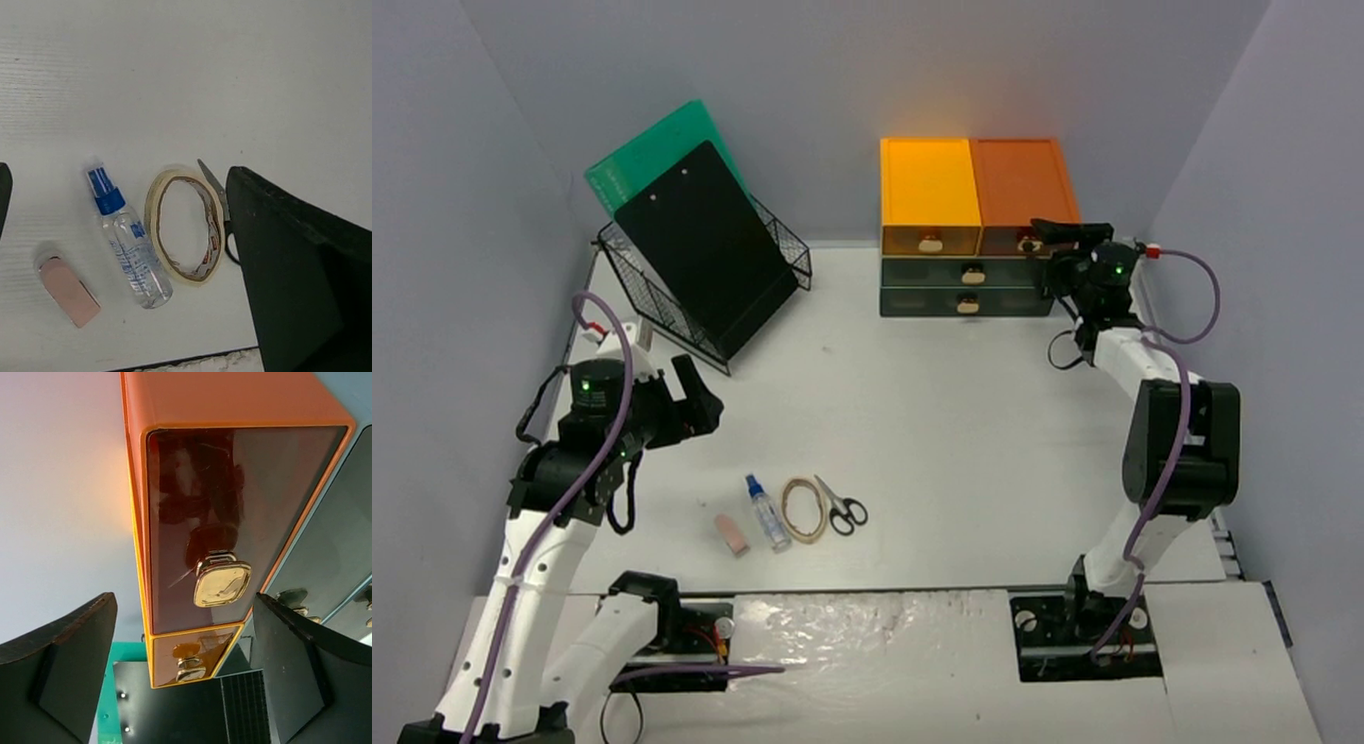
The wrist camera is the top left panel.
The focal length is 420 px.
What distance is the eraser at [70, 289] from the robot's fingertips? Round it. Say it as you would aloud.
Twenty centimetres

